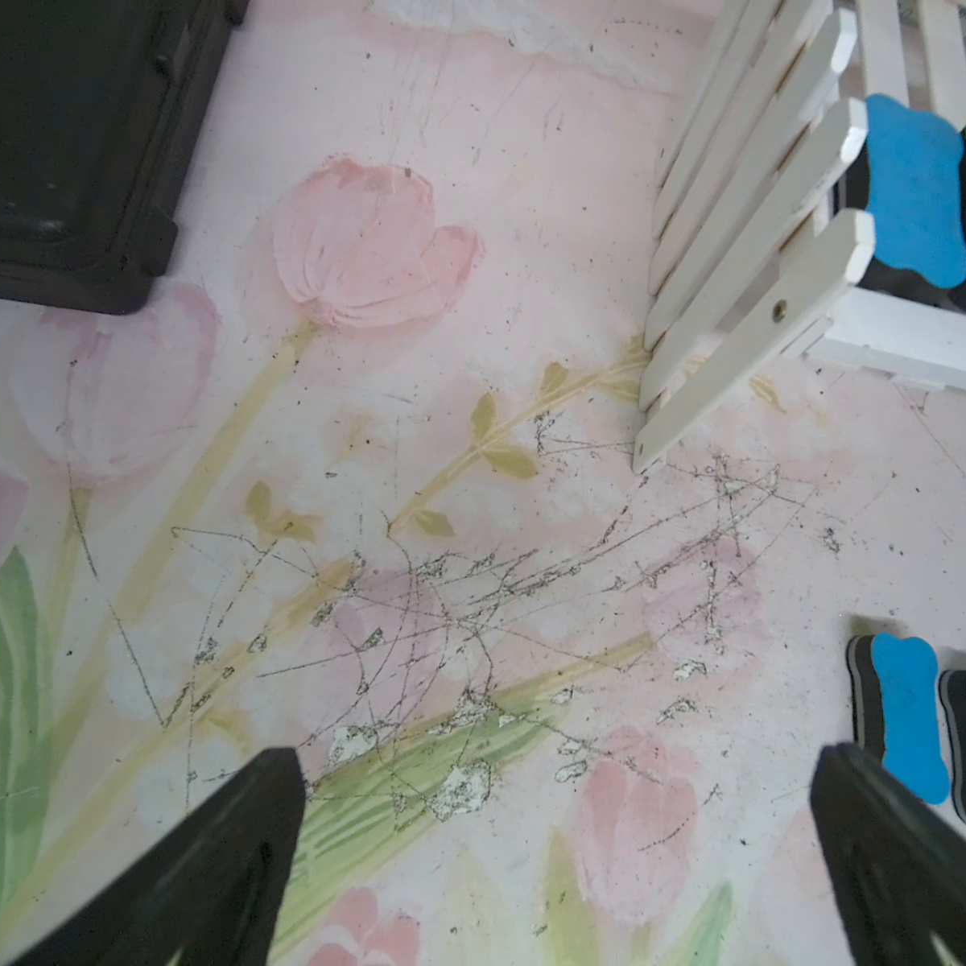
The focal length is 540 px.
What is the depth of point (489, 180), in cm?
33.3
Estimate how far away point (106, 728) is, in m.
0.221
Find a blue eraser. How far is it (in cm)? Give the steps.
Position in the image: (893, 666)
Edge pixels: (855, 724), (937, 716)
Span in pixels = √((937 − 855)² + (724 − 716)²) = 82 px
Real span ≈ 3.9 cm
Depth = focal length × real span ÷ span in pixels = 540 × 3.9 ÷ 82 = 25.7 cm
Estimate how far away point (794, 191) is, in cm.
17.0
